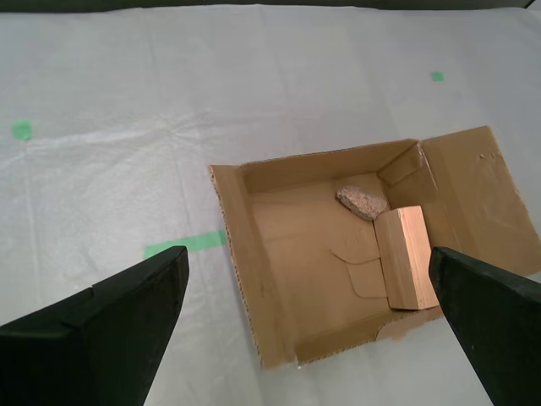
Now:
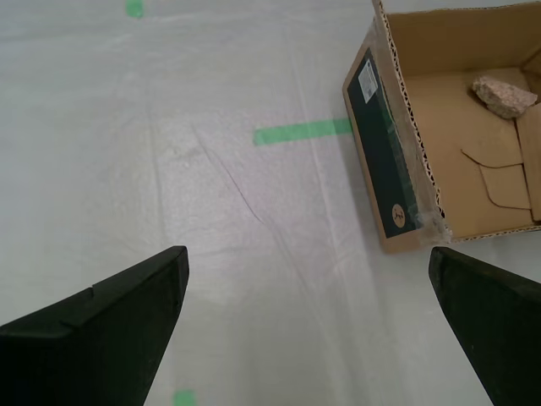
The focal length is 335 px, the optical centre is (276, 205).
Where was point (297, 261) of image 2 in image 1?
[184, 371]
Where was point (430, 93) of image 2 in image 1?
[304, 201]
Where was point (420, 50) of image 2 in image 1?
[287, 174]
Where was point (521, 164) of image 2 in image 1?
[379, 258]
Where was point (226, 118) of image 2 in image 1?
[116, 237]
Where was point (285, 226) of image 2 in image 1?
[173, 338]
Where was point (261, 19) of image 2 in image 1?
[153, 136]
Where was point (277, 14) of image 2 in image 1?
[168, 132]
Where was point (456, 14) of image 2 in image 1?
[308, 157]
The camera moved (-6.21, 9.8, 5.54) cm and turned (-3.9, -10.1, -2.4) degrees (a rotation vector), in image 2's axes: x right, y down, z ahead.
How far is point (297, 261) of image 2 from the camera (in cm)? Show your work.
In image 1: (184, 371)
Lens distortion: small
Without the rotation = (184, 371) rotated by (3.9, 10.1, 2.4) degrees = (241, 336)
Shift in y = 336 − 261 = 75 px
Pixels from centre = 336 − 205 = 131 px
Depth = (focal length × move down − pixels from centre × move ahead) / shift = (335 × 9.8 − 131 × 5.54) / 75 = (3283 − 725.74) / 75 = 2557.26 / 75 = 34.1 cm
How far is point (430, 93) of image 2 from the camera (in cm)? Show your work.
In image 1: (304, 201)
Lens distortion: small
Without the rotation = (304, 201) rotated by (3.9, 10.1, 2.4) degrees = (366, 180)
Shift in y = 180 − 93 = 87 px
Pixels from centre = 180 − 205 = -25 px
Depth = (focal length × move down − pixels from centre × move ahead) / shift = (335 × 9.8 − (-25) × 5.54) / 87 = (3283 − (-138.5)) / 87 = 3421.5 / 87 = 39.3 cm
